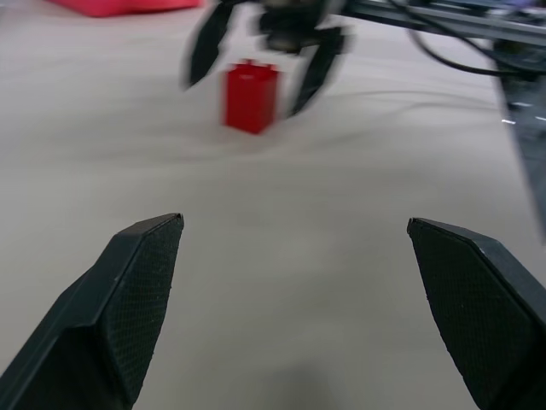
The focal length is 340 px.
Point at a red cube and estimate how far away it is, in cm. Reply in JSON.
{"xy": [251, 81], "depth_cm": 23.6}
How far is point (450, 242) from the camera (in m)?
0.08
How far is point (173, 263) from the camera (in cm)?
9.4
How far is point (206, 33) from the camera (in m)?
0.25
